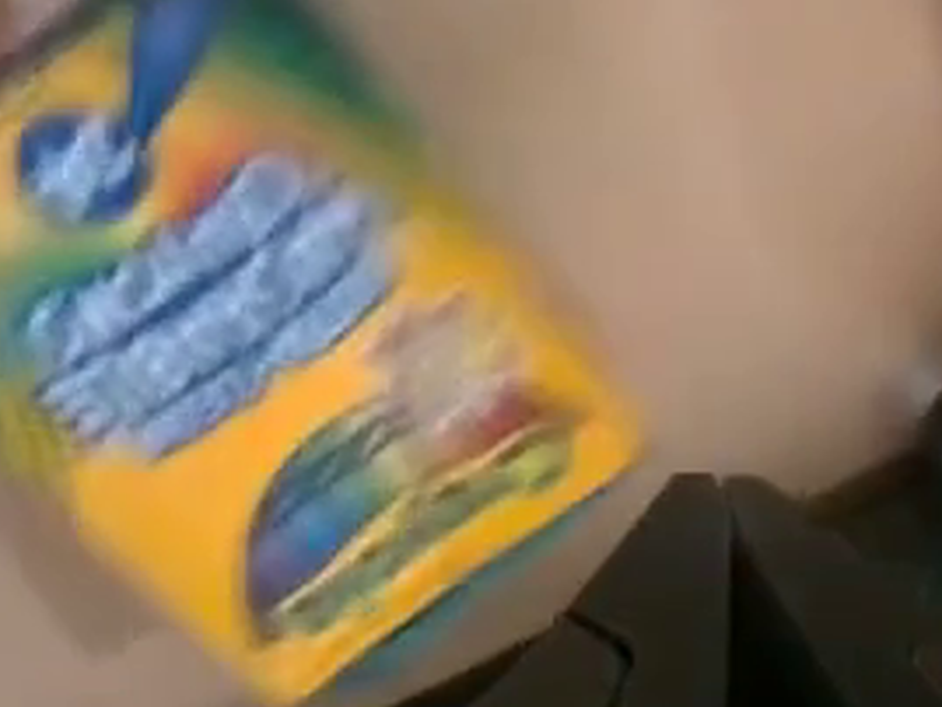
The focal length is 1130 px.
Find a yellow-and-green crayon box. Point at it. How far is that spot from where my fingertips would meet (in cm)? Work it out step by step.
Where the fingertips would meet: at (738, 518), depth ≈ 10.9 cm
Yellow-and-green crayon box: at (141, 250), depth ≈ 14.5 cm
Ahead = object depth − fingertip depth = 14.5 − 10.9 = 3.6 cm
Right of the fingertips ≈ -7.3 cm
Down from the fingertips ≈ -2.8 cm
Straight-line distance = √(ahead² + right² + down²) = √(3.6² + (-7.3)² + (-2.8)²) = 8.6 cm
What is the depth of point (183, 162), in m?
0.143
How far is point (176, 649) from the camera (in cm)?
19.7
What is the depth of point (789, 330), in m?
0.210
